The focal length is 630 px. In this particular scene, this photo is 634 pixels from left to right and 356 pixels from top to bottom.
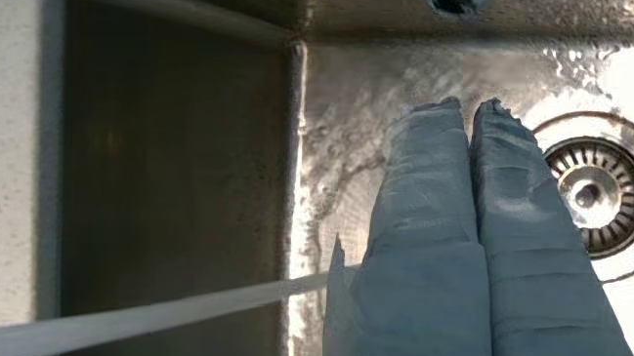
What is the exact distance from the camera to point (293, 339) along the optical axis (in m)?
0.541

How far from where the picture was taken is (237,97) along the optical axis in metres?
0.471

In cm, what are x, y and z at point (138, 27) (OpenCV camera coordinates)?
(-10.3, -8.9, 38.8)

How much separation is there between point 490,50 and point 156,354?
31.5cm

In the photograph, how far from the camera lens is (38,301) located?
358 mm

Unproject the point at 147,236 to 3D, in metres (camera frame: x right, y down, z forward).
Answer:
(-0.102, 0.036, 0.410)

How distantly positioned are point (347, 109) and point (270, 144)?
70mm

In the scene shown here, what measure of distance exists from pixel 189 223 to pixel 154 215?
3.4cm

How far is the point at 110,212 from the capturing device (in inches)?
15.17

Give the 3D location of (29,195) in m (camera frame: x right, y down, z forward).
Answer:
(-0.148, 0.009, 0.353)

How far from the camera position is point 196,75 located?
433 millimetres

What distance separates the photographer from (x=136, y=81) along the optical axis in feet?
1.282

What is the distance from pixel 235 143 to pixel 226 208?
0.047 m

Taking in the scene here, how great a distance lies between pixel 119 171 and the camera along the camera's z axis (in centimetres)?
38.7

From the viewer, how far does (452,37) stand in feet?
1.531

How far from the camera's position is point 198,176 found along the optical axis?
44.5cm

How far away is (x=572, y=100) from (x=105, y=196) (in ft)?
1.030

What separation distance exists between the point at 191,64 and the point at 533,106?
0.241 meters
